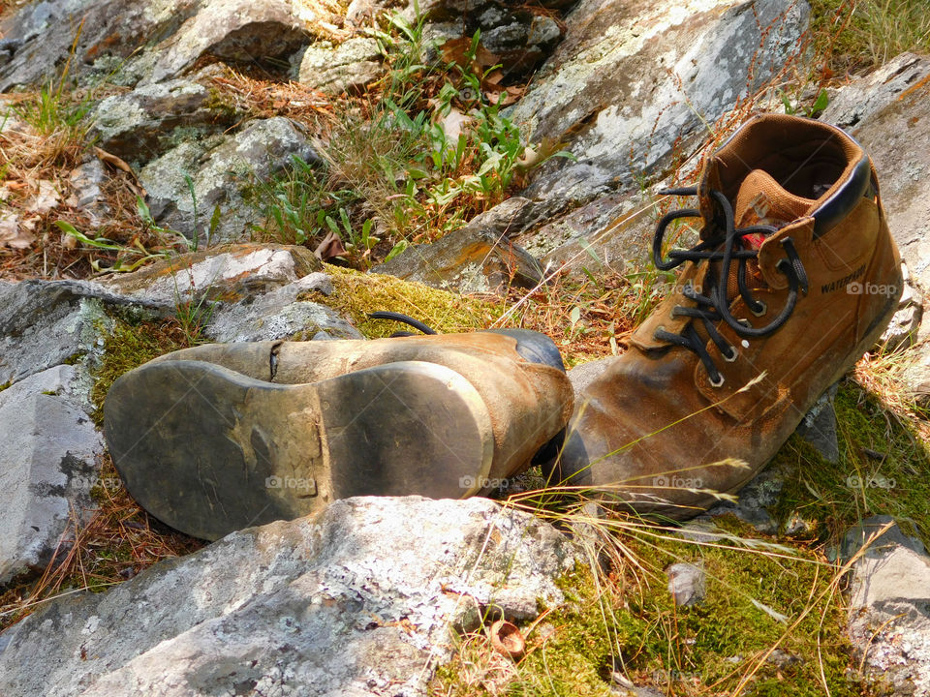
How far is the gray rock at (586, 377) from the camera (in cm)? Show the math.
Edge pixels: (617, 357), (575, 399)
Physical span ≈ 17.3 cm
Span in pixels = √((617 − 575)² + (399 − 357)²) = 59 px
Focal length ≈ 770 px
Depth = focal length × physical span / span in pixels = 770 × 17.3 / 59 = 225.8 cm
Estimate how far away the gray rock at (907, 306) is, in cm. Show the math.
Edge pixels: (906, 265), (880, 352)
Physical span ≈ 28.2 cm
Span in pixels = √((906 − 880)² + (352 − 265)²) = 91 px
Depth = focal length × physical span / span in pixels = 770 × 28.2 / 91 = 238.6 cm
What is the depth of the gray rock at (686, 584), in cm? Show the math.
Edge pixels: (686, 562), (686, 606)
Physical span ≈ 9.2 cm
Span in pixels = 606 − 562 = 44 px
Depth = focal length × physical span / span in pixels = 770 × 9.2 / 44 = 161.0 cm
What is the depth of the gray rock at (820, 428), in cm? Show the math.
Edge pixels: (833, 384), (834, 464)
Physical span ≈ 21.3 cm
Span in pixels = √((834 − 833)² + (464 − 384)²) = 80 px
Depth = focal length × physical span / span in pixels = 770 × 21.3 / 80 = 205.0 cm
